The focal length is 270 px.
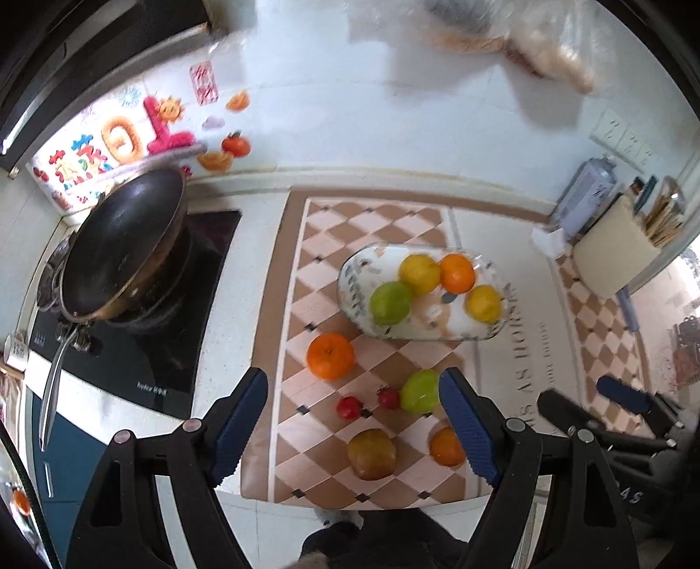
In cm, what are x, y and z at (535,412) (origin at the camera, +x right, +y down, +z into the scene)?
(29.2, 18.4, 32.4)

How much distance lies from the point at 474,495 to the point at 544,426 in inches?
6.29

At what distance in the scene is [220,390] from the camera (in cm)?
33.9

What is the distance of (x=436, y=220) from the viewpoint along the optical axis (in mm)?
488

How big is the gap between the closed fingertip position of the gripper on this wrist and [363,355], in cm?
24.5

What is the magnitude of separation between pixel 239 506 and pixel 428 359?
1.106 metres

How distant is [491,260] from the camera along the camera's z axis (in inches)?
17.76

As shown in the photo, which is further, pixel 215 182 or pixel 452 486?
pixel 215 182

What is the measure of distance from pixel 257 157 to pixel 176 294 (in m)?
0.302

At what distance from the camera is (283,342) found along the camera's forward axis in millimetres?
376

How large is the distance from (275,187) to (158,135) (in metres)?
0.295

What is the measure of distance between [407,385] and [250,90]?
508mm

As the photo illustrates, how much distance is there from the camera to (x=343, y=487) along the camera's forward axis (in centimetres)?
28.6

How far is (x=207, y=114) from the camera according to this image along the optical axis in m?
0.350

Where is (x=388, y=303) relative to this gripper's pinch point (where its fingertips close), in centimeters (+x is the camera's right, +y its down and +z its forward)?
(4.8, -2.7, 21.7)

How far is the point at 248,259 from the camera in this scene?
1.441 feet

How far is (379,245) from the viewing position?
42.4 centimetres

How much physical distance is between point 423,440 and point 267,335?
0.266m

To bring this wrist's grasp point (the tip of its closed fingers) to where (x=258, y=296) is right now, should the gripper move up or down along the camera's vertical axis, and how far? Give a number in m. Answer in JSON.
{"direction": "up", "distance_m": 0.036}

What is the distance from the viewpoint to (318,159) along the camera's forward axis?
0.470 m

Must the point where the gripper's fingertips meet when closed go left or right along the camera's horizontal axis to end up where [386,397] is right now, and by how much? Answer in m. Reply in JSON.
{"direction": "right", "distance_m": 0.044}

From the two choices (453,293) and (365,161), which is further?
(365,161)

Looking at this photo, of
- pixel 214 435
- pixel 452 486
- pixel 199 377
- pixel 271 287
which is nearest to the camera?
pixel 214 435

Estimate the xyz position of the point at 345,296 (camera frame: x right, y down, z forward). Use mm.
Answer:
(-9, 0, 386)

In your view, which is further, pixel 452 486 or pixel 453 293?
pixel 453 293

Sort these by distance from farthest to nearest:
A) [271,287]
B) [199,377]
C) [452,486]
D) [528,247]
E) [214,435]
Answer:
[528,247]
[271,287]
[199,377]
[452,486]
[214,435]

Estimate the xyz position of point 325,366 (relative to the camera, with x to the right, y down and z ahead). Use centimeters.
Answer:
(-3.2, 8.4, 31.9)
